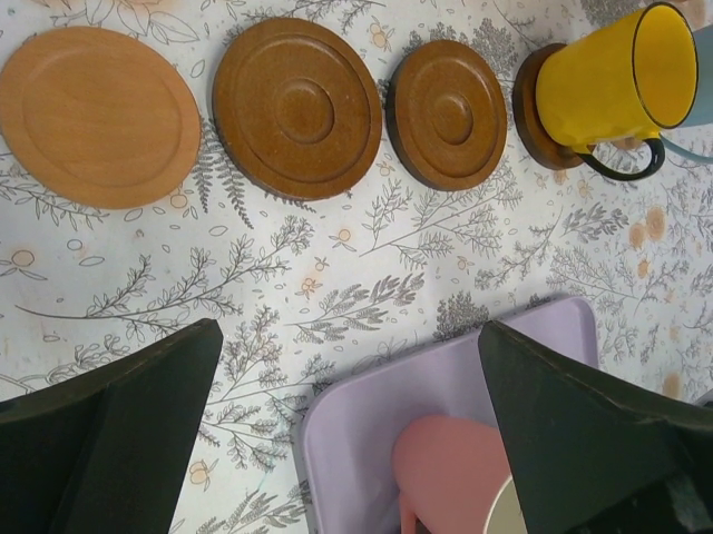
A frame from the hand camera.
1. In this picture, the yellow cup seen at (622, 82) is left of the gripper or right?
right
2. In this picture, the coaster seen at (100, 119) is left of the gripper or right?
left
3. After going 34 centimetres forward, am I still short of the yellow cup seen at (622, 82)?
no
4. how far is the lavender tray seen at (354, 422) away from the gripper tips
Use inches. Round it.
7
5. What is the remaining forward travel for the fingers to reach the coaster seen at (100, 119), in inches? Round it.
5
